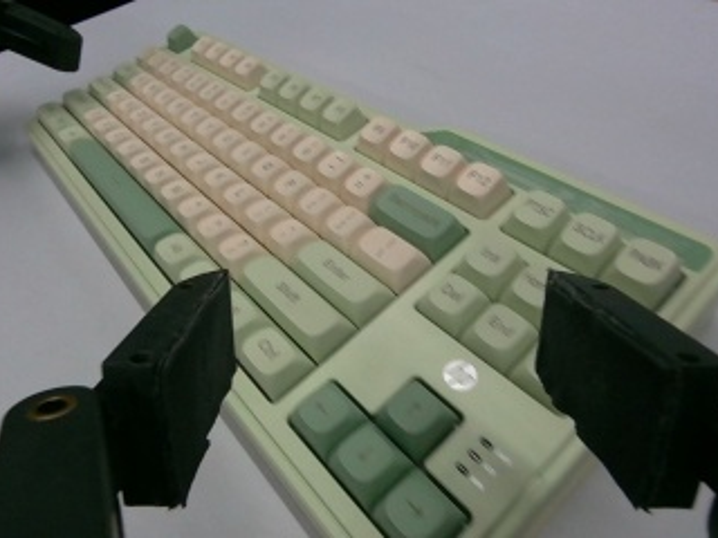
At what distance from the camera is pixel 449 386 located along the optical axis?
148 millimetres

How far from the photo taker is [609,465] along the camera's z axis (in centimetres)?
7.8

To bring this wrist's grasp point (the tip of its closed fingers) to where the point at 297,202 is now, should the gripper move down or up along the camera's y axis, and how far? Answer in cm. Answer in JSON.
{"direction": "up", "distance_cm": 3.5}

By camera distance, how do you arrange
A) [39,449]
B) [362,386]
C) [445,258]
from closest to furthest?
[39,449], [362,386], [445,258]

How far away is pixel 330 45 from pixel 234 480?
0.326 metres

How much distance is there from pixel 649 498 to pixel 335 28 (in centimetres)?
40.7

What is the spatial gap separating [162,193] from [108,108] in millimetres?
120

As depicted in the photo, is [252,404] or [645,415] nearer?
[645,415]

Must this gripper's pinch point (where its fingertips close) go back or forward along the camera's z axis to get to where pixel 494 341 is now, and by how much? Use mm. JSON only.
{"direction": "forward", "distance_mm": 36}

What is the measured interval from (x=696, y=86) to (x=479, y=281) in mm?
213

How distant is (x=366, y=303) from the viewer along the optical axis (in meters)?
0.167

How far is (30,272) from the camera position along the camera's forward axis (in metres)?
0.245

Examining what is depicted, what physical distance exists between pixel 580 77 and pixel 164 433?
31.3cm

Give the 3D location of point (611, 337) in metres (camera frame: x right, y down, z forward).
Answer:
(0.040, 0.011, 0.078)

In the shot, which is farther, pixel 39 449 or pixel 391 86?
pixel 391 86

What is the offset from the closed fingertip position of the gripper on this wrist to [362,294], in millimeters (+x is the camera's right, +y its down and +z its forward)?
(-4, 2, 55)

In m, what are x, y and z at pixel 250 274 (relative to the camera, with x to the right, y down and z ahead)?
(-0.041, 0.002, 0.182)

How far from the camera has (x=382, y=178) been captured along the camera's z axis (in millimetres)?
201

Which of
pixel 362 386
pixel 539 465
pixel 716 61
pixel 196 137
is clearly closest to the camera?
pixel 539 465

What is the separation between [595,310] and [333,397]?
8.5 centimetres

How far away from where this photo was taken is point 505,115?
281 mm

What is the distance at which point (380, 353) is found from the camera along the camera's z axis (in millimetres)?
159

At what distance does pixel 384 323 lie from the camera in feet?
0.542

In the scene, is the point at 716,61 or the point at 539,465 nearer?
the point at 539,465

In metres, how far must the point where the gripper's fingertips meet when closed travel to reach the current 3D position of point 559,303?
0.038

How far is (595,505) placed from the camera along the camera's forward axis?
0.143m

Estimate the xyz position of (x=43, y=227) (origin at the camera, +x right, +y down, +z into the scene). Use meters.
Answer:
(-0.179, -0.024, 0.269)
